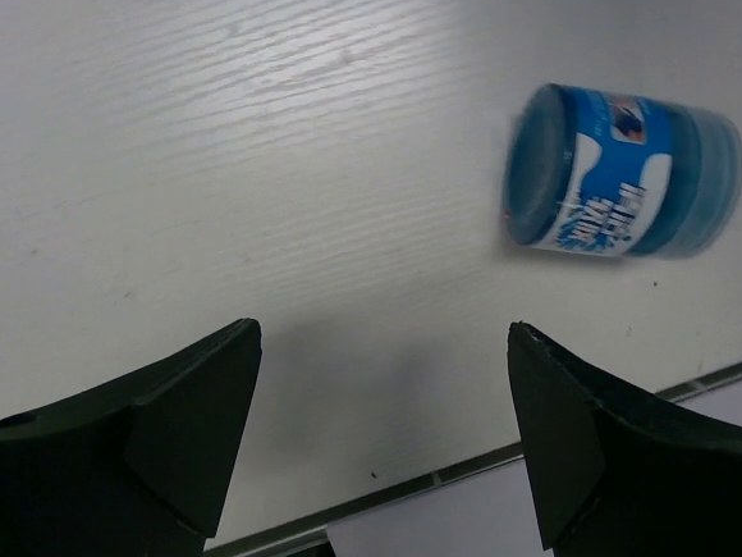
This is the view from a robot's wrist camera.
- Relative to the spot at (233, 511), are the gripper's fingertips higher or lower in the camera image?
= higher
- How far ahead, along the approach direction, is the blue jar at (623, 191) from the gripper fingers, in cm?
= 5.2
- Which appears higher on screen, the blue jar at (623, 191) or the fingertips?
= the blue jar at (623, 191)
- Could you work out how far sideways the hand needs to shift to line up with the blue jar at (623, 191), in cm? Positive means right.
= 8.3
